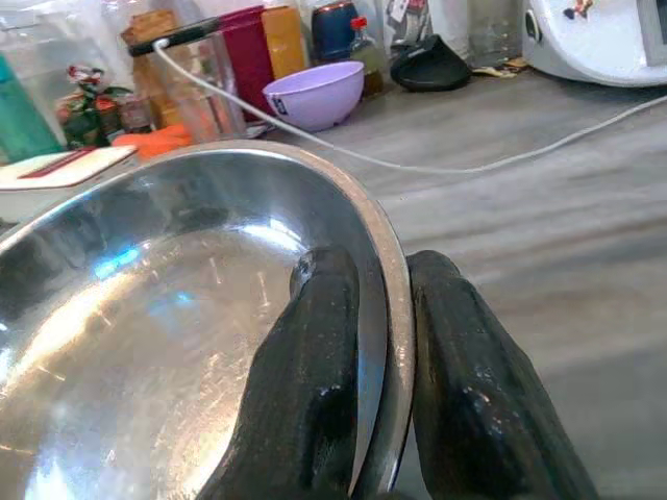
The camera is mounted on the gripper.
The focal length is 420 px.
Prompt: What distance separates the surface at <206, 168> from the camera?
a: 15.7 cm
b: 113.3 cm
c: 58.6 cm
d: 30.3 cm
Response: a

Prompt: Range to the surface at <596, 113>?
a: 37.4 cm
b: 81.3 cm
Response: a

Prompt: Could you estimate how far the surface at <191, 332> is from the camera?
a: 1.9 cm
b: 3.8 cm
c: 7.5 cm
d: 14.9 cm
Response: d

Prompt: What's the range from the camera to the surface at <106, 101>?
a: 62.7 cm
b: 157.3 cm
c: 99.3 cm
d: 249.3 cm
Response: a

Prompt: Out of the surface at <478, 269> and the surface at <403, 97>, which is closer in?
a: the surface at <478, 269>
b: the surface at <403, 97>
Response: a

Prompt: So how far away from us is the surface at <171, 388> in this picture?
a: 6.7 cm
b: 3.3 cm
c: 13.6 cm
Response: c

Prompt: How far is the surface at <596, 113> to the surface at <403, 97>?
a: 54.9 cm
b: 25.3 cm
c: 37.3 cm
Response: b

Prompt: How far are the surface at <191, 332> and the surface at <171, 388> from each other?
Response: 2.0 cm

